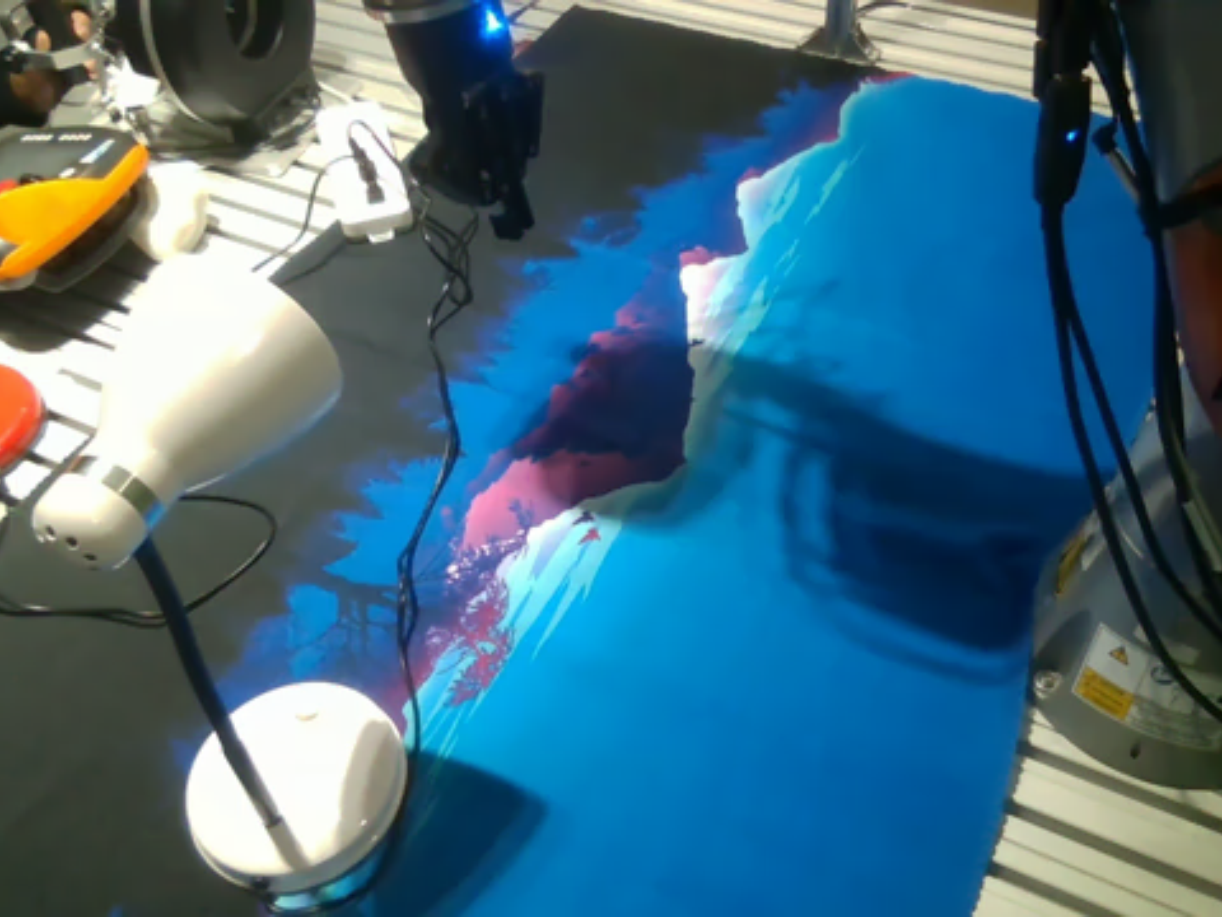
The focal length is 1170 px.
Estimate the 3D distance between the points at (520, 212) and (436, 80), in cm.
13.4
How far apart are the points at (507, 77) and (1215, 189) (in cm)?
46.7
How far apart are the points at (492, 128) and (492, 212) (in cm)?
6.3
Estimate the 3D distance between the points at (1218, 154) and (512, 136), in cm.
46.0
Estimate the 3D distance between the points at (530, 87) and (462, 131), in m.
0.080
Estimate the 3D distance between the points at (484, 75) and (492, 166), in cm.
6.8
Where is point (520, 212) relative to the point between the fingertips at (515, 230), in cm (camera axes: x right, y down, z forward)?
0.4, -1.2, -0.5
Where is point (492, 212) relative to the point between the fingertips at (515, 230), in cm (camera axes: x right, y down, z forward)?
-1.2, -0.6, -3.2
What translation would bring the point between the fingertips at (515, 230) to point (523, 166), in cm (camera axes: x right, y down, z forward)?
0.9, -3.9, -2.9
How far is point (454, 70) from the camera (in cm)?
72.1
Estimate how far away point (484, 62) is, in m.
0.725
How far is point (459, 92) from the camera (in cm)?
74.4
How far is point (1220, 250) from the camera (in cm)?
49.6
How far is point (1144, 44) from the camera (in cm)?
50.1
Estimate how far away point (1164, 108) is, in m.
0.501
